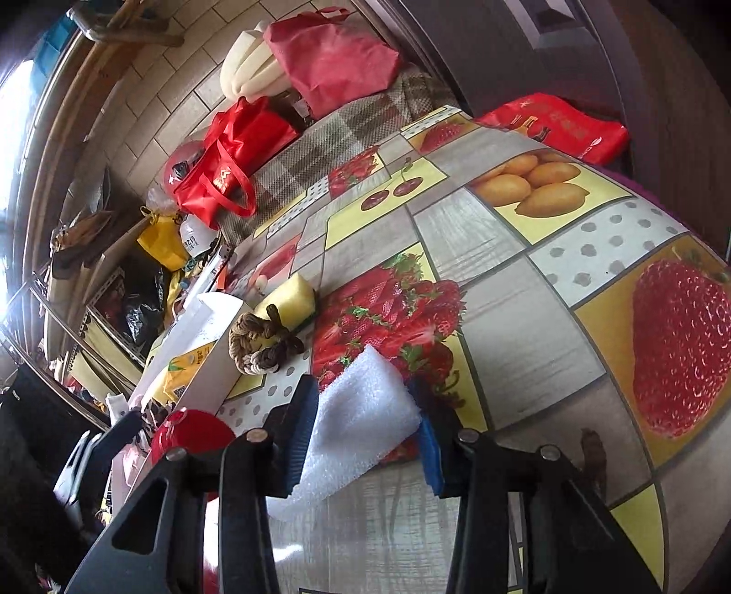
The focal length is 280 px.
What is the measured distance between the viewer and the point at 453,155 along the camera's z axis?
0.288 metres

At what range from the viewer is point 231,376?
9.55 inches

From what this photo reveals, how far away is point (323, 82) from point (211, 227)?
20.51 inches

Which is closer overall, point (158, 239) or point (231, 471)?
point (231, 471)

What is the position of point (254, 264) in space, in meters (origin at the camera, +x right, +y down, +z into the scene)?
(-0.195, -0.082, 0.478)

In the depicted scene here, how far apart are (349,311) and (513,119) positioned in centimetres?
58.8

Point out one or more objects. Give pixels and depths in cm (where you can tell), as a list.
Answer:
- fruit-print tablecloth [526,329]: 11.6 cm
- white box [201,347]: 26.1 cm
- knotted rope toy [261,338]
- white foam block [361,425]: 9.8 cm
- yellow sponge [293,297]: 22.4 cm

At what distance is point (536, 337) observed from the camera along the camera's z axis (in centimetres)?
11.0

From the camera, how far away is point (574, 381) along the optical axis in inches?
3.41

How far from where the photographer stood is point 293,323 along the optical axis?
23.0 centimetres

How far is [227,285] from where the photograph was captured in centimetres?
50.2

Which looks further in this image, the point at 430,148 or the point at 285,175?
the point at 285,175

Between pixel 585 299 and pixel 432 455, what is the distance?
99 mm

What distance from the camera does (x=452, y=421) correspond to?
0.084m

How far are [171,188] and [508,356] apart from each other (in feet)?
3.553

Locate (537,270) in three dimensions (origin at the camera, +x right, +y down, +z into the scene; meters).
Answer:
(0.093, -0.021, 0.129)

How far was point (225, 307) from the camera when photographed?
1.041ft

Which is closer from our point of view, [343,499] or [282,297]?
[343,499]
